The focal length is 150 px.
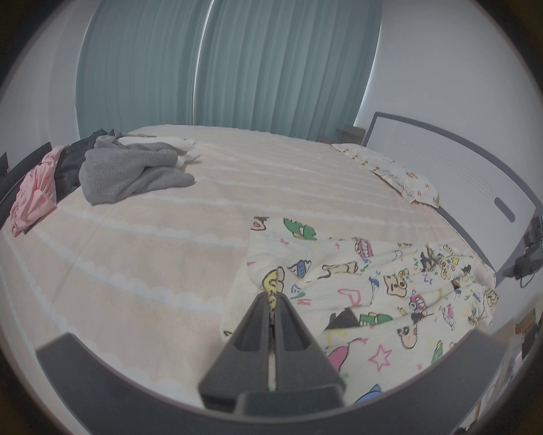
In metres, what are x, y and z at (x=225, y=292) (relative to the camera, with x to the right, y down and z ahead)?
(-0.042, 0.071, 0.126)

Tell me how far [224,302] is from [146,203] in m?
0.212

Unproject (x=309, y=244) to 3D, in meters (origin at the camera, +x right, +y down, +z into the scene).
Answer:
(0.042, 0.029, 0.151)

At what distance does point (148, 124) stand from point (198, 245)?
1.665 meters

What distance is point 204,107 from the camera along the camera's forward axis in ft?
3.527

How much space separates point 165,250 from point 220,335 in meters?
0.112

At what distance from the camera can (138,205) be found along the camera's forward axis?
19.3 cm

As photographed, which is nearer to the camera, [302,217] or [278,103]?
[302,217]

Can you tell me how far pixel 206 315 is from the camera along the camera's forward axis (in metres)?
0.106

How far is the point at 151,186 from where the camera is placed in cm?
22.6

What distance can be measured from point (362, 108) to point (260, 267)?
75.08 inches

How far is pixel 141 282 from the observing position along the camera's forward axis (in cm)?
11.0

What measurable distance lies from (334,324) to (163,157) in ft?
1.183

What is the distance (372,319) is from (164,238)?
249 millimetres

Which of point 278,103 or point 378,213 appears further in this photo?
point 278,103

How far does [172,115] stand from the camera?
1.024m

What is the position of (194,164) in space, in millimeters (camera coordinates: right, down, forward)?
(-198, -136, 342)

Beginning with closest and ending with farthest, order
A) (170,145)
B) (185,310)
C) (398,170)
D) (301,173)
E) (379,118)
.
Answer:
(185,310), (170,145), (301,173), (398,170), (379,118)

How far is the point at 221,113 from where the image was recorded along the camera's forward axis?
1.135 meters

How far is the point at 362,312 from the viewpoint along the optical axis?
113 millimetres

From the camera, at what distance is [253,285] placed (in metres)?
0.114

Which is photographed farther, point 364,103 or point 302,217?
point 364,103

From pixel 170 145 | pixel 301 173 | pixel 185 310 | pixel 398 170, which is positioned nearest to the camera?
pixel 185 310
